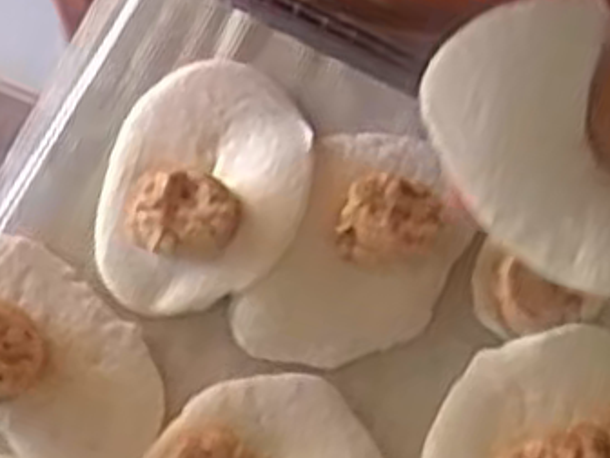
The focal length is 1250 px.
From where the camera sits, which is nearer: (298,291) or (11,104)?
(298,291)

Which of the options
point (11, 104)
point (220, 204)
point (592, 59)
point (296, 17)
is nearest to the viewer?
point (592, 59)

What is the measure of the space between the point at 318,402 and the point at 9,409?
0.406 feet

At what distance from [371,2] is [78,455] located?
23.6 cm

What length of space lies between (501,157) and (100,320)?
205mm

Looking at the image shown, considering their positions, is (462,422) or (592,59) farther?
(462,422)

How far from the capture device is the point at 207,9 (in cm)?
55.1

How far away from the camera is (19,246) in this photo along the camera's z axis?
0.514m

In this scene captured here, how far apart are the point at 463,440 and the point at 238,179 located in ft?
0.460

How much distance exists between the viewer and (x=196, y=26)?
549 mm

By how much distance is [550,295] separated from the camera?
0.490 meters

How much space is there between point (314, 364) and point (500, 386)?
2.94 inches

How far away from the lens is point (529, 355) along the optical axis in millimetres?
507

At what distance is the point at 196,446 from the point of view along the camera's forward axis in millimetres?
476

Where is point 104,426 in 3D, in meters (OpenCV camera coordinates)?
(-0.080, 0.079, 0.497)

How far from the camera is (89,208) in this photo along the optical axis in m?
0.530

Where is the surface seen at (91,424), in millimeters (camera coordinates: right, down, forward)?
(-85, 78, 497)

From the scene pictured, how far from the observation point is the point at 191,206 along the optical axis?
0.499 m

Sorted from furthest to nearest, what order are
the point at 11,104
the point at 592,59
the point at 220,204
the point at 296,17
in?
the point at 11,104
the point at 296,17
the point at 220,204
the point at 592,59

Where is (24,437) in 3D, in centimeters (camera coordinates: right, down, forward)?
(-11.2, 8.3, 49.3)

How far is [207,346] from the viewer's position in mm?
513

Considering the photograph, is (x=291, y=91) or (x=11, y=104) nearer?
(x=291, y=91)

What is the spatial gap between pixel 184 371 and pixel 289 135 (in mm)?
108
